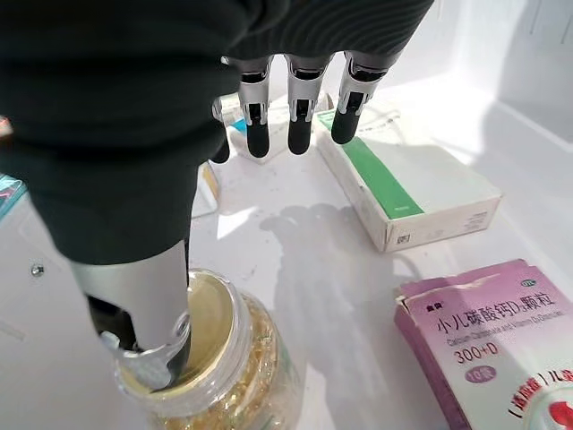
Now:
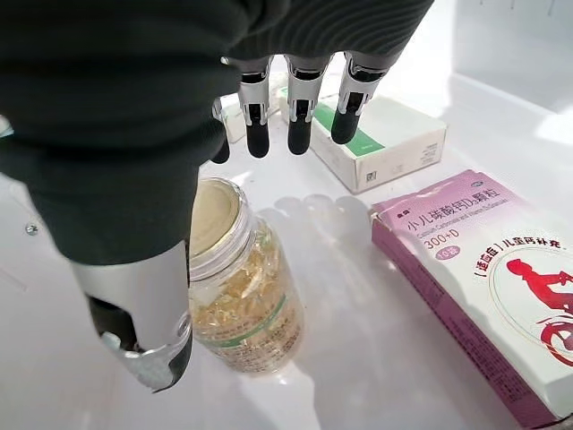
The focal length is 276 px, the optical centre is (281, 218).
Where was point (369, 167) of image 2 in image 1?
[402, 231]
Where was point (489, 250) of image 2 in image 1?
[530, 381]
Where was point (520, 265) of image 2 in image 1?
[565, 411]
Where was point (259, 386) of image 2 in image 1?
out of view
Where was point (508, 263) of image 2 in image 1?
[552, 406]
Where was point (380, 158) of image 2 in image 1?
[417, 222]
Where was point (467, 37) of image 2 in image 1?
[540, 78]
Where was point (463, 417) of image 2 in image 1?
out of view
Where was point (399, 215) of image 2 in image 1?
[429, 308]
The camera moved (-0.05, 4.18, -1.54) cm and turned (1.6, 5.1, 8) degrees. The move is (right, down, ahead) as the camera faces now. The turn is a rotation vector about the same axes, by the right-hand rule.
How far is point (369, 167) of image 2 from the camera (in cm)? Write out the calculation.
In image 1: (402, 231)
Lens distortion: small
With the camera's turn undone = (402, 231) rotated by (-1.6, -5.1, -8) degrees = (375, 223)
Shift in y = 223 - 167 = 56 px
Pixels from centre = 223 - 218 = 5 px
Depth = (focal length * move down - pixels from centre * move ahead) / shift = (276 * 4.18 - 5 * (-1.54)) / 56 = (1153.68 - (-7.7)) / 56 = 1161.38 / 56 = 20.7 cm
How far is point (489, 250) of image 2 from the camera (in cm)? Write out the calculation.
In image 1: (530, 381)
Lens distortion: small
With the camera's turn undone = (530, 381) rotated by (-1.6, -5.1, -8) degrees = (511, 346)
Shift in y = 346 - 250 = 96 px
Pixels from centre = 346 - 218 = 128 px
Depth = (focal length * move down - pixels from centre * move ahead) / shift = (276 * 4.18 - 128 * (-1.54)) / 96 = (1153.68 - (-197.12)) / 96 = 1350.8 / 96 = 14.1 cm
